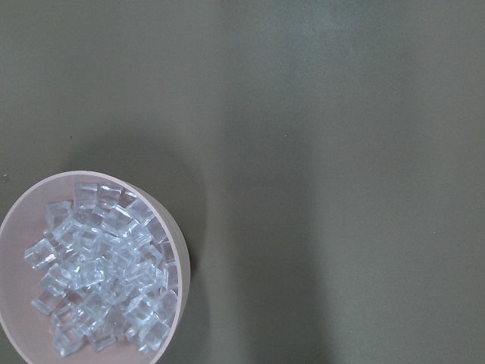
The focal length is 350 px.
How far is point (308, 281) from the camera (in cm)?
36.8
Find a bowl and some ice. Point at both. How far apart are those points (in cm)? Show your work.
Bowl: at (27, 327), depth ~ 35.2 cm
Ice: at (39, 255), depth ~ 36.9 cm
Gap in the image plane ~ 7.0 cm
Depth gap = 36.9 - 35.2 = 1.7 cm
Distance = sqrt(gap in the image plane**2 + depth gap**2) = sqrt(7.0**2 + 1.7**2) = 7.2 cm
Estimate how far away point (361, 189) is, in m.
0.356
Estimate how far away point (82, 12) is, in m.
0.430
